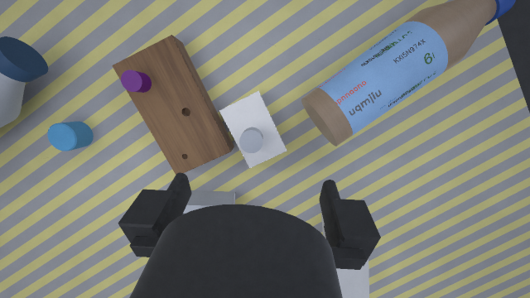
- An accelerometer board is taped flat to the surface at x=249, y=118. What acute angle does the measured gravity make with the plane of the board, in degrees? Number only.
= 90
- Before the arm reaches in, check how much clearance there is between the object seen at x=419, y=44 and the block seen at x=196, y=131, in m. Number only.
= 0.08
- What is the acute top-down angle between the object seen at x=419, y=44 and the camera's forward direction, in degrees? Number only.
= 56
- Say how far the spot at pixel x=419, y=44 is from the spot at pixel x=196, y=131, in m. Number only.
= 0.18
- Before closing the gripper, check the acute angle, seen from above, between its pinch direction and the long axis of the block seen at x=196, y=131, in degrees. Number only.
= 64
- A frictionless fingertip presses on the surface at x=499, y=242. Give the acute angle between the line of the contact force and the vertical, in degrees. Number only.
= 0
